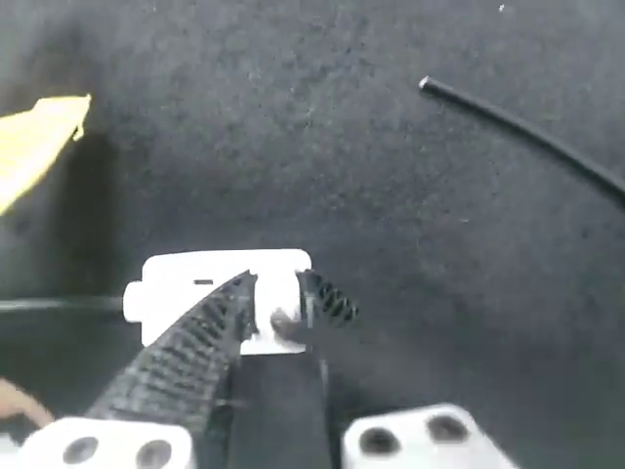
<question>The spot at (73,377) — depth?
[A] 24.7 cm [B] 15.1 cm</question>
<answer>[B] 15.1 cm</answer>
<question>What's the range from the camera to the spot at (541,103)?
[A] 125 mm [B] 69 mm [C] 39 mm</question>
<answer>[A] 125 mm</answer>
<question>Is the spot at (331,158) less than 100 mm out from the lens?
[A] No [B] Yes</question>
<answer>[A] No</answer>
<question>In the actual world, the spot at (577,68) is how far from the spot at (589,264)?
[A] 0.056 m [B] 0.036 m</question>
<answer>[A] 0.056 m</answer>
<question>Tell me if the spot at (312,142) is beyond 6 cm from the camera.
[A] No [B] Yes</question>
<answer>[B] Yes</answer>
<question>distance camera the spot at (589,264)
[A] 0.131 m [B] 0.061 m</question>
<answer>[A] 0.131 m</answer>
